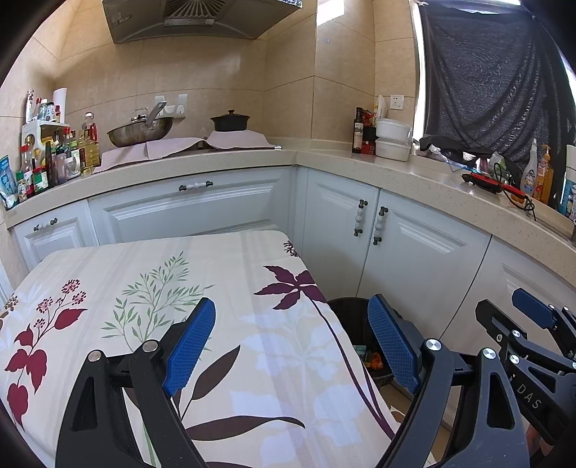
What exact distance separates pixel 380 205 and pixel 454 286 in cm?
30.9

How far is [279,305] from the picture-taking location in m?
0.32

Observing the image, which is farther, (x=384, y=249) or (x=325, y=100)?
(x=325, y=100)

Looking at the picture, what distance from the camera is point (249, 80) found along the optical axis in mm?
1061

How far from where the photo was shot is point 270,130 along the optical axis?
1.19 meters

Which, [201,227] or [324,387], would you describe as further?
[201,227]

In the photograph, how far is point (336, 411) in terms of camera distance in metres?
0.17

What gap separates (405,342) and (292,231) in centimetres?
93.6

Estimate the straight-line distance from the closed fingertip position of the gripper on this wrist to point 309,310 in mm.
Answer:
192

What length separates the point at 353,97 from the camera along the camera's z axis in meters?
0.94

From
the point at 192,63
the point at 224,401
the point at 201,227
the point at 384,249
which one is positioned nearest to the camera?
the point at 224,401

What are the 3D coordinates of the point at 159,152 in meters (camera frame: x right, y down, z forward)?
(-0.449, -0.305, 0.609)

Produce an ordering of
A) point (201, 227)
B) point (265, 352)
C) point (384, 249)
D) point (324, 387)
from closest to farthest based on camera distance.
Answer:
point (324, 387), point (265, 352), point (384, 249), point (201, 227)

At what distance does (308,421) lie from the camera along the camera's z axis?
6.42 inches

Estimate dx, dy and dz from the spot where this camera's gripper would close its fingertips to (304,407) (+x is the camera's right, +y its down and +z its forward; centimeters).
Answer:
(1.3, 13.4, 4.7)

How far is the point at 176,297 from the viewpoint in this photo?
1.027 feet

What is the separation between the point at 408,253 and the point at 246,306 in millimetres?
459

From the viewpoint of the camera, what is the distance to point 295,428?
0.15 meters

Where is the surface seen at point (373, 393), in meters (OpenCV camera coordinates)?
(0.090, 0.167, 0.188)

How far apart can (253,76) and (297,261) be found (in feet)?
4.08

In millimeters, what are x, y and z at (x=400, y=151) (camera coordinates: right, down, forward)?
(507, -419, 877)

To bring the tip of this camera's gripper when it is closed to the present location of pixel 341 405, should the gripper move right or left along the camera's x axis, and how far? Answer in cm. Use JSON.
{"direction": "right", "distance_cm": 5.3}

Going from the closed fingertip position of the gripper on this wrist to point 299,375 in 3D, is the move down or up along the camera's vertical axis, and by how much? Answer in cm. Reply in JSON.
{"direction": "down", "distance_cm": 11.4}

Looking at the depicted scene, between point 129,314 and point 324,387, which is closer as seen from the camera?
point 324,387

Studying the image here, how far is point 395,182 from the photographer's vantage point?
50.4 cm

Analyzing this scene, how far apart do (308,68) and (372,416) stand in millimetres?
1168

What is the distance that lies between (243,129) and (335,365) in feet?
3.32
